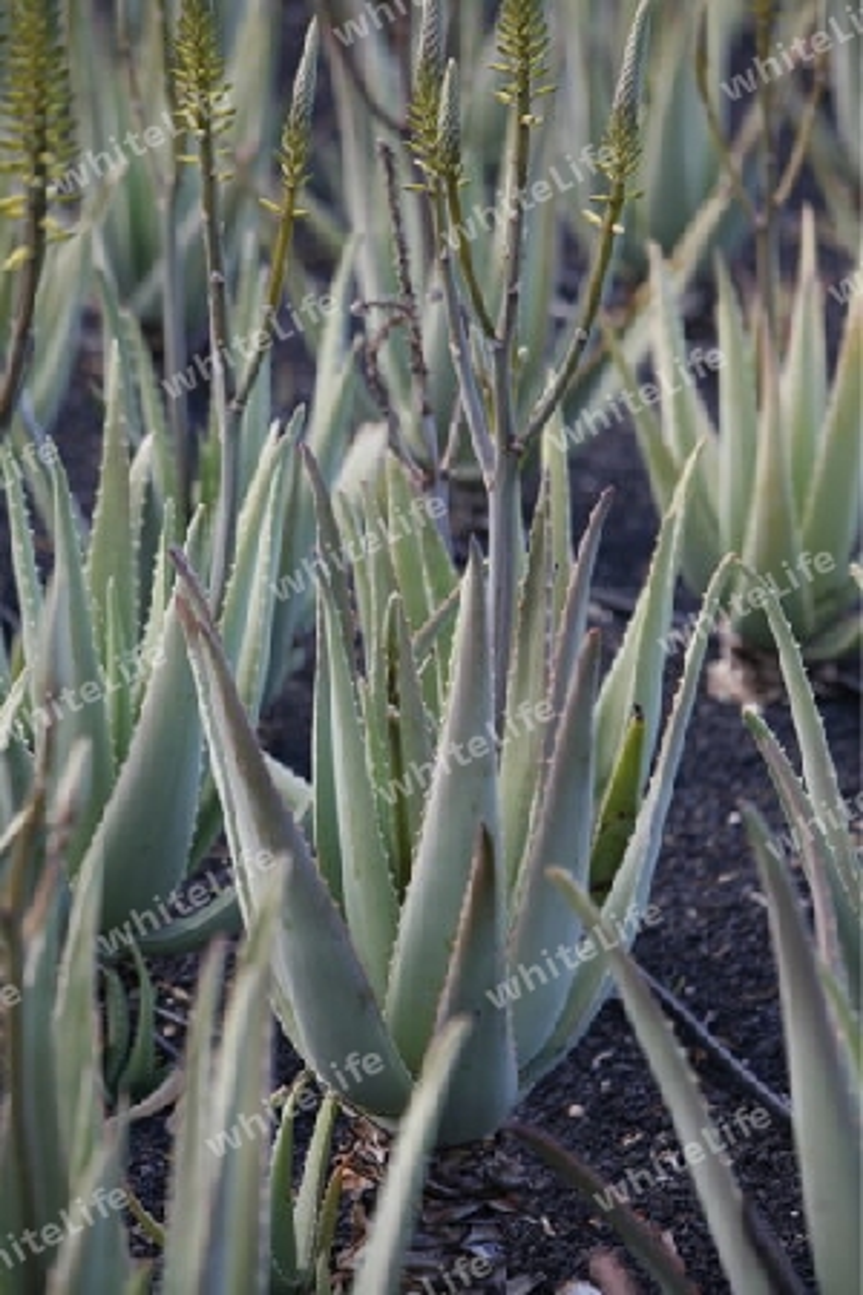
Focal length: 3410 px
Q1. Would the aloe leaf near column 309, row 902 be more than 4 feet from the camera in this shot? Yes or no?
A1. yes

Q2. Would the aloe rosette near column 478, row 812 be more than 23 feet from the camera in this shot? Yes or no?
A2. no

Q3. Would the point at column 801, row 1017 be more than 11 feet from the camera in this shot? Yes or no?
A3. no

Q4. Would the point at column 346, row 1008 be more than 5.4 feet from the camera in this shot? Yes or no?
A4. yes

